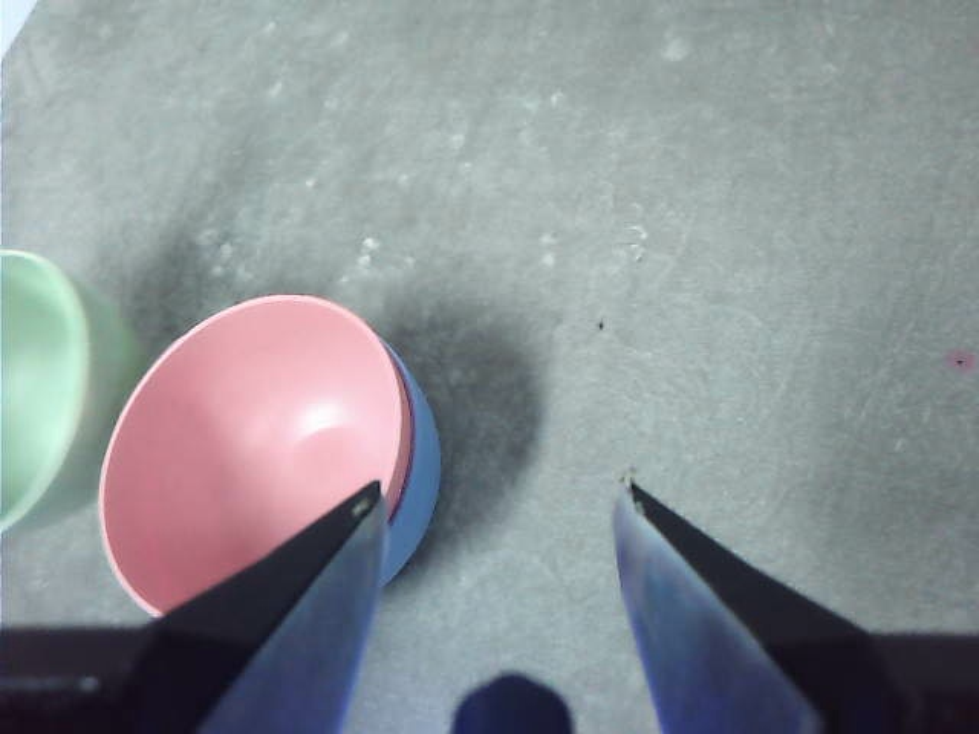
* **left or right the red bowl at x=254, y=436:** left
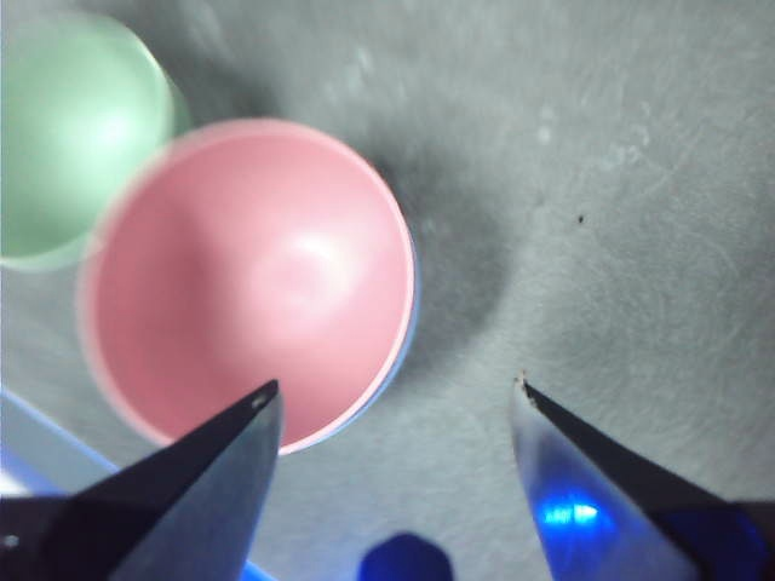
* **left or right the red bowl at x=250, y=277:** left
